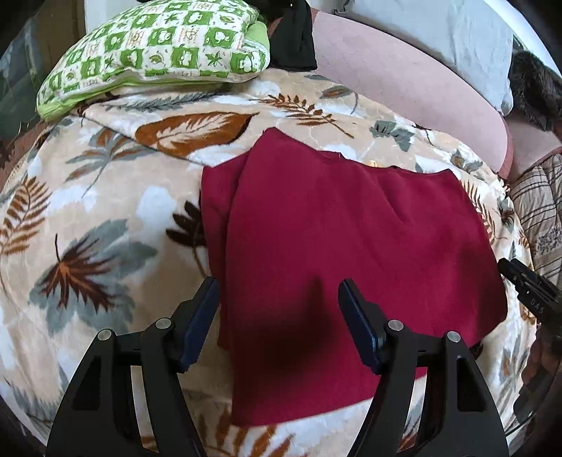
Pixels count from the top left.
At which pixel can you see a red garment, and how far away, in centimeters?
column 351, row 229, 18 cm

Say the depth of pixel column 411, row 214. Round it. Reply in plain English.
It's roughly 21 cm from the lens.

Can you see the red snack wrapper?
No

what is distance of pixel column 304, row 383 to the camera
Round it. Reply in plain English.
I'd say 11 cm.

